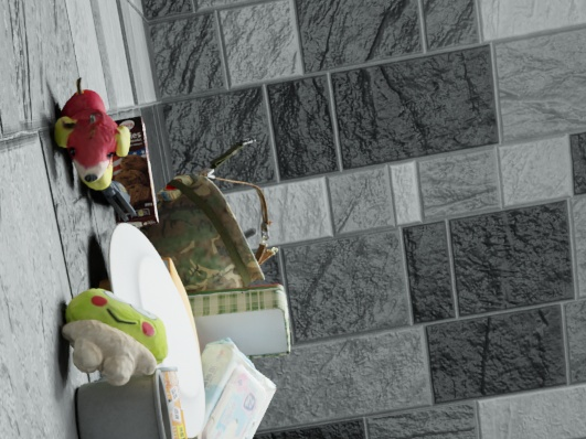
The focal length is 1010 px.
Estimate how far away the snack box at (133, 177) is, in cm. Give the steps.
Opposite edges: (124, 118), (141, 225)
True span ~ 14.3 cm
Apparent span = sqrt((141 - 124)**2 + (225 - 118)**2) = 108 px
Distance = focal length * true span / apparent span = 1010 * 14.3 / 108 = 133.7 cm
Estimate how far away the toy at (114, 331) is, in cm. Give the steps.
Opposite edges: (63, 335), (166, 335)
True span ~ 8.4 cm
Apparent span = 166 - 63 = 103 px
Distance = focal length * true span / apparent span = 1010 * 8.4 / 103 = 82.4 cm
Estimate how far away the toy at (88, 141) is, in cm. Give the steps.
Opposite edges: (80, 78), (102, 190)
True span ~ 10.8 cm
Apparent span = sqrt((102 - 80)**2 + (190 - 78)**2) = 114 px
Distance = focal length * true span / apparent span = 1010 * 10.8 / 114 = 95.7 cm
